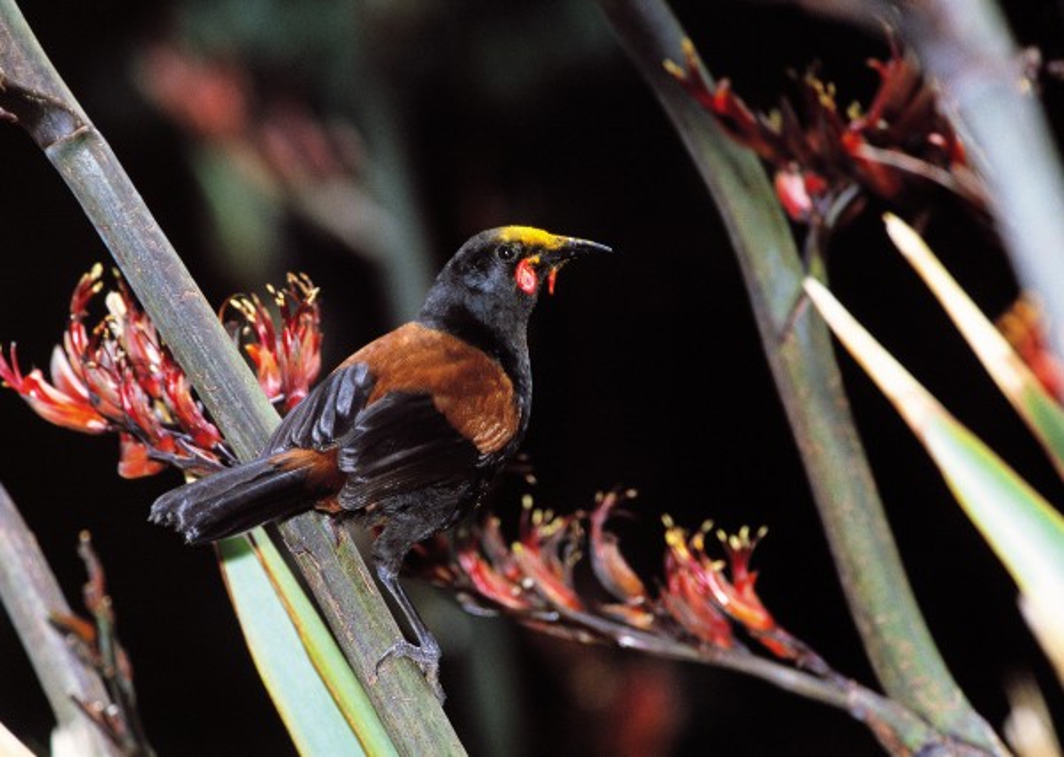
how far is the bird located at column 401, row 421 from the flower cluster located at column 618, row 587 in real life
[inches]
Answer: 6.6 inches
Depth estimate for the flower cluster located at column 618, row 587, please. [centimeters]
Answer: 98.5 centimeters
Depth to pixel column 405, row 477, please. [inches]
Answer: 34.0 inches
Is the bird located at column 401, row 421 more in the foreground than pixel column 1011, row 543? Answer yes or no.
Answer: no
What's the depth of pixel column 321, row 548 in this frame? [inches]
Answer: 31.7 inches
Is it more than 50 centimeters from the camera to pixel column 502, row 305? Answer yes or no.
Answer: yes
